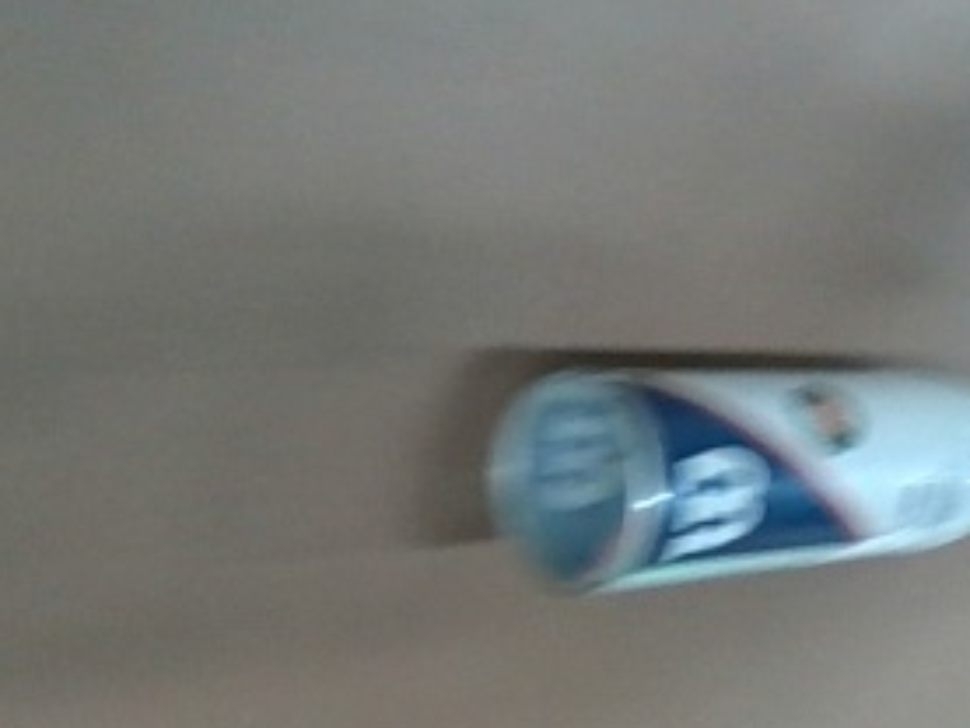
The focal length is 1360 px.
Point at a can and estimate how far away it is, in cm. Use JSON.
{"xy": [628, 481], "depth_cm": 42.7}
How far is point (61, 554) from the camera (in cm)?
38.9
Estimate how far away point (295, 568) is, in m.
0.445
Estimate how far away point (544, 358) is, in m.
0.468
